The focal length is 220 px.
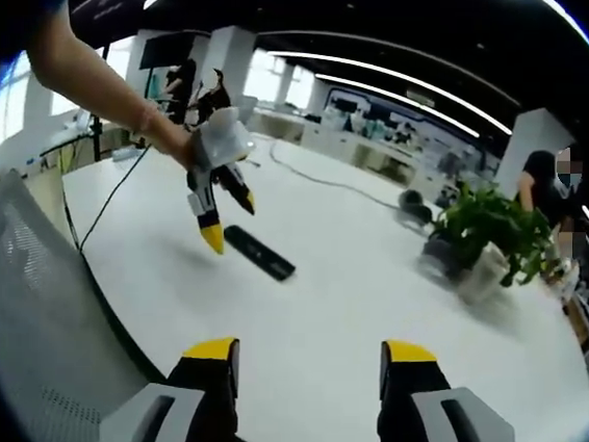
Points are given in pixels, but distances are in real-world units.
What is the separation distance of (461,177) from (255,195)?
297.4 cm

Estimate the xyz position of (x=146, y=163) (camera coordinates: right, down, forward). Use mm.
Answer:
(-506, -202, 610)

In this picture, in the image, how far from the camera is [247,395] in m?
0.169

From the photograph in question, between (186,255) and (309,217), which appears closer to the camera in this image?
(186,255)

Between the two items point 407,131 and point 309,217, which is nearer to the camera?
point 309,217

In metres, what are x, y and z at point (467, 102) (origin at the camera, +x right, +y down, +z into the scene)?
(3.479, -2.553, 2.979)

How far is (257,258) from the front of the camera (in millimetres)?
346

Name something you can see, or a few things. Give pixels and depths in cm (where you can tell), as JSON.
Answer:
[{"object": "remote", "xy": [258, 254], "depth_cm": 35.2}, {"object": "grey mesh chair", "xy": [27, 310]}]

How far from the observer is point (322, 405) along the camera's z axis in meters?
0.173

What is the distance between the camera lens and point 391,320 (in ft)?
0.973

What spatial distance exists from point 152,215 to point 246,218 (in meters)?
0.204

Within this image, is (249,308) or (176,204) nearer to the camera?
(249,308)

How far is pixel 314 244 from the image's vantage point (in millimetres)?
430

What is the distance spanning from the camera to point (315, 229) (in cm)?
48.3

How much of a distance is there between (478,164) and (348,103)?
3584 millimetres

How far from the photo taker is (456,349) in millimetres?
249

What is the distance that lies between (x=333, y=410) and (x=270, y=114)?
11.993 feet

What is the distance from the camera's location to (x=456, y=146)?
4.010 metres
